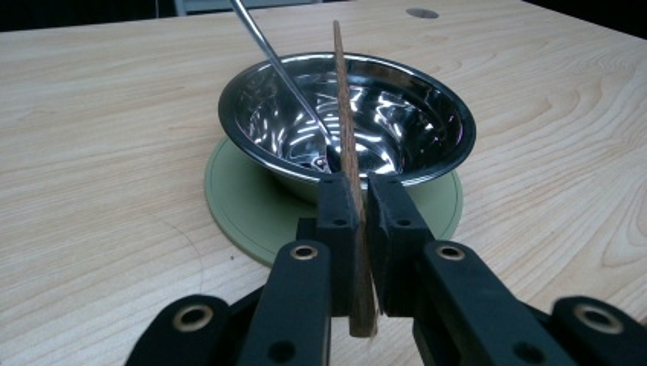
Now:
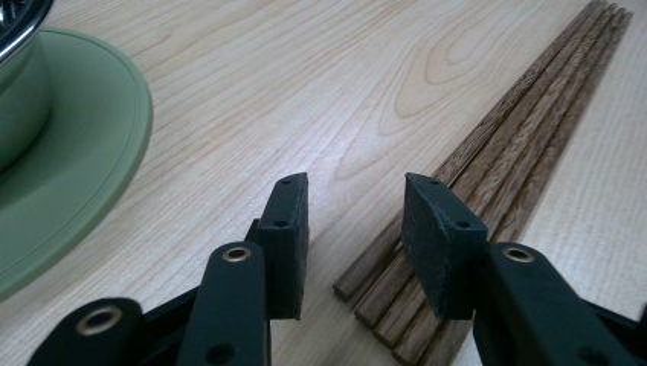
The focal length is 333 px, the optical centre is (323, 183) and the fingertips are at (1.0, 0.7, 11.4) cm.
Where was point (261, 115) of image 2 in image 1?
[534, 204]
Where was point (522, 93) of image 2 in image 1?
out of view
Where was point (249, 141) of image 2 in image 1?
[530, 220]
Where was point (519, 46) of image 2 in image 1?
out of view
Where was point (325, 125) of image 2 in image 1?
[584, 225]
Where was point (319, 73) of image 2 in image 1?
[569, 187]
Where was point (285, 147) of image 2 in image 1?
[558, 232]
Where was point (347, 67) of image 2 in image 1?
[589, 187]
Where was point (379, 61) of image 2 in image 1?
[614, 189]
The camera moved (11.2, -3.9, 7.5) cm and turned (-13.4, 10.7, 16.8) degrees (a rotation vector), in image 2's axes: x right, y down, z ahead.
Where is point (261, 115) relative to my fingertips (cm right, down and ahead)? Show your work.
In image 1: (534, 204)
Lens distortion: small
Corrected for the turn = (534, 204) rotated by (13.4, -10.7, -16.8) degrees = (447, 78)
Disparity in x = 447 - 261 = 186 px
Pixels from centre = 447 - 323 = 124 px
Depth = (focal length * move right - pixels from centre * move ahead) / disparity = (333 * 11.2 - 124 * 7.5) / 186 = (3729.6 - 930) / 186 = 2799.6 / 186 = 15.1 cm
Right of the camera = (x - centre x) * depth / focal length = (261 - 323) * 15.1 / 333 = -2.8 cm
Down from the camera = (y - centre y) * depth / focal length = (115 - 183) * 15.1 / 333 = -3.1 cm
Offset = (right, down, depth) - fingertips = (-2.8, -3.1, 15.1) - (1.0, 0.7, 11.4) = (-3.8, -3.8, 3.7) cm
Is that point where the fingertips would close? no
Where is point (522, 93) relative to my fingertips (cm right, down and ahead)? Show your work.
In image 1: out of view, so can't triangulate
Depth by eye ~ 15.9 cm
Right of the camera = (x - centre x) * depth / focal length = (522 - 323) * 15.9 / 333 = 9.5 cm
Down from the camera = (y - centre y) * depth / focal length = (93 - 183) * 15.9 / 333 = -4.3 cm
Offset = (right, down, depth) - fingertips = (9.5, -4.3, 15.9) - (1.0, 0.7, 11.4) = (8.5, -5.0, 4.5) cm
Is that point where the fingertips would close? no
